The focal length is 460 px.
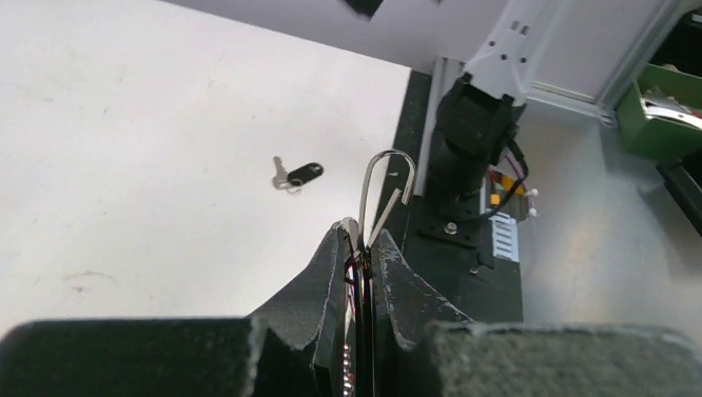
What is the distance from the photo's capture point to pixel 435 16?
0.734 m

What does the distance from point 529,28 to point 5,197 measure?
51.6cm

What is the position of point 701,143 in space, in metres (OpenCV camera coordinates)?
(0.509, -0.079, 0.635)

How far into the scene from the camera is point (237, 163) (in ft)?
1.750

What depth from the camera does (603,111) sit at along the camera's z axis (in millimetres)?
742

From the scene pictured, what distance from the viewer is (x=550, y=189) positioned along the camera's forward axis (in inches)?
23.36

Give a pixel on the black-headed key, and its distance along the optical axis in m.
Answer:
[300, 174], 0.532 m

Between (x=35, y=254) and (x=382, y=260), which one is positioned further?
(x=35, y=254)

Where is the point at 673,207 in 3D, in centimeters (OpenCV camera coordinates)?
(44.2, 1.3, 60.6)

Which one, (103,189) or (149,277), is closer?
(149,277)

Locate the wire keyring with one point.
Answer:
(390, 153)

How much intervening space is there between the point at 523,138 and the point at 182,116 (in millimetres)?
470

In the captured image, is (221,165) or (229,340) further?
(221,165)

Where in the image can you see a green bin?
(700,105)

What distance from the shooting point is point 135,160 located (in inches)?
20.15

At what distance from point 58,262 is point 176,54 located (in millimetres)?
357

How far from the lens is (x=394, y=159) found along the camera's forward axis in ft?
1.907

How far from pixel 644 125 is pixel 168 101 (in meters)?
0.667

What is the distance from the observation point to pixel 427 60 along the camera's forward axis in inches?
31.18

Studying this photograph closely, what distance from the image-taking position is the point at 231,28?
72.4cm
